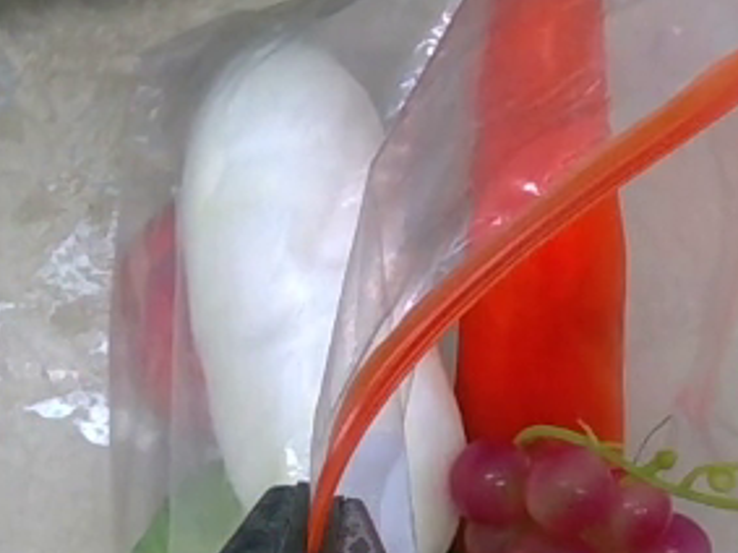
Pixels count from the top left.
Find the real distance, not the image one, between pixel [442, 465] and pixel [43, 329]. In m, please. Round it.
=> 0.18
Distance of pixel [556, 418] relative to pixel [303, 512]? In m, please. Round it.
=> 0.11
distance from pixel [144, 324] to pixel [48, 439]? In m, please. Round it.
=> 0.05
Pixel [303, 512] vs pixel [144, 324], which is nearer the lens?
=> pixel [303, 512]
